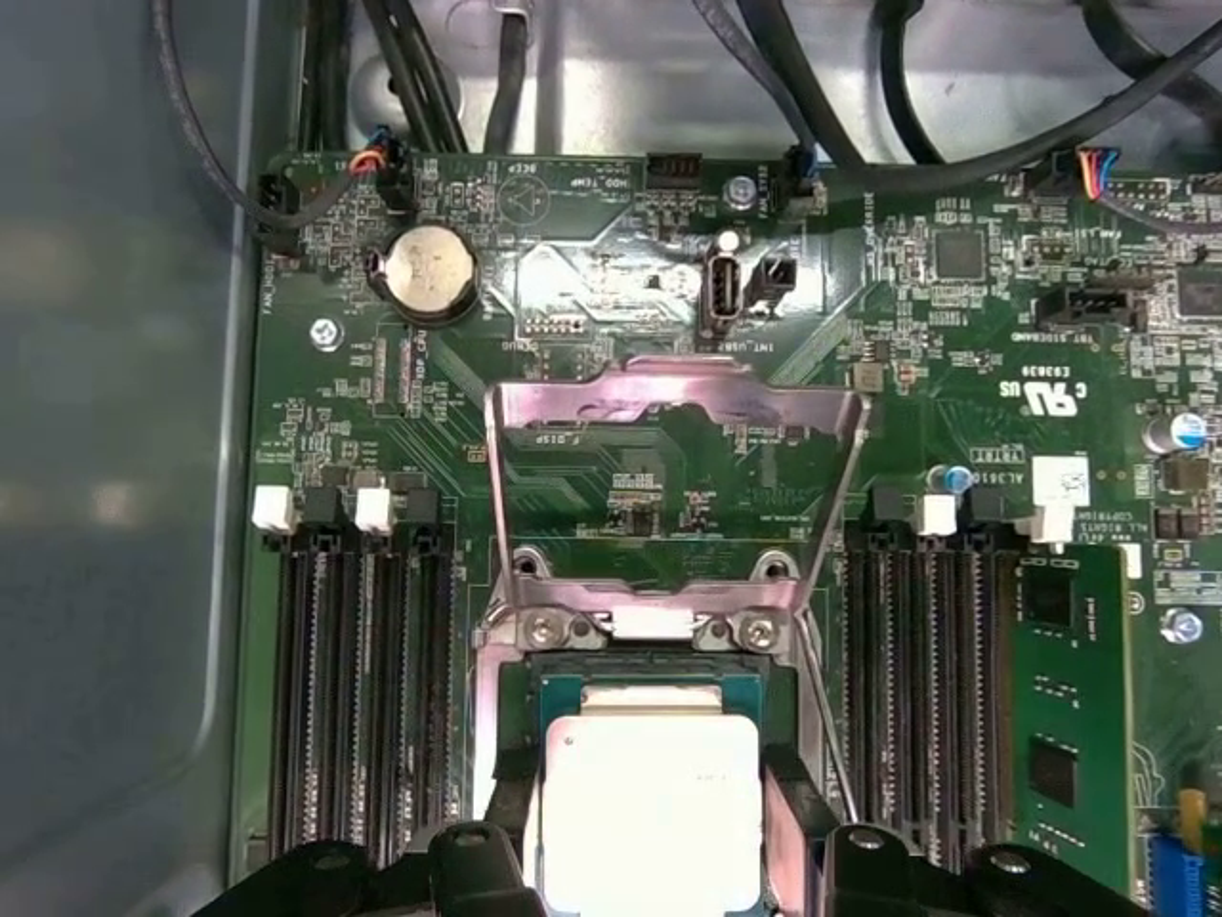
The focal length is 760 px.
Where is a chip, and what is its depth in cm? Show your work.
Pixel: (1051, 763)
Endpoints: (1052, 744), (1052, 799)
Apparent size = 799 - 744 = 55 px
Actual size ≈ 1.1 cm
Depth = focal length * actual size / apparent size = 760 * 1.1 / 55 = 15.2 cm
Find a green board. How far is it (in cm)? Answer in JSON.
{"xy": [909, 306], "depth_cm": 17.6}
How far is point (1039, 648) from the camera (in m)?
0.154
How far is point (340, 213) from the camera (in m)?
0.175
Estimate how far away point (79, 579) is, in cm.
11.8
